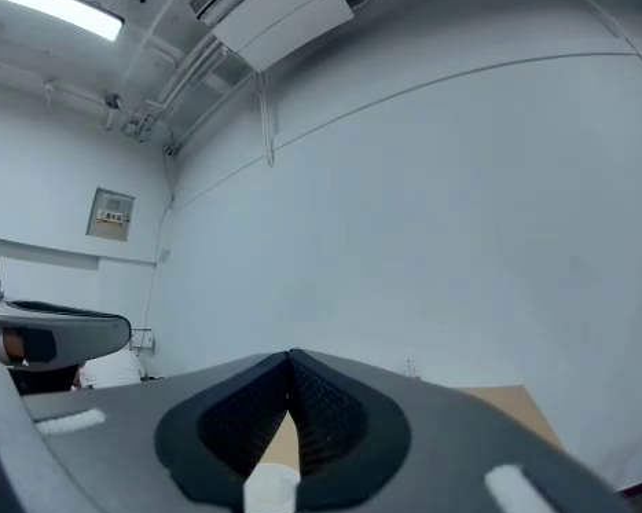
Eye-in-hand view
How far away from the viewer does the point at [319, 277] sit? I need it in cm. 95.8 centimetres.
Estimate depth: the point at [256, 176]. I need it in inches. 50.0 inches.
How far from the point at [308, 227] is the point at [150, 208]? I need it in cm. 192.9 centimetres.
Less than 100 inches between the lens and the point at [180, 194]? Yes.
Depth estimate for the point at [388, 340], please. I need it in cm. 78.1 centimetres.
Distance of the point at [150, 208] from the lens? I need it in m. 1.755 metres.
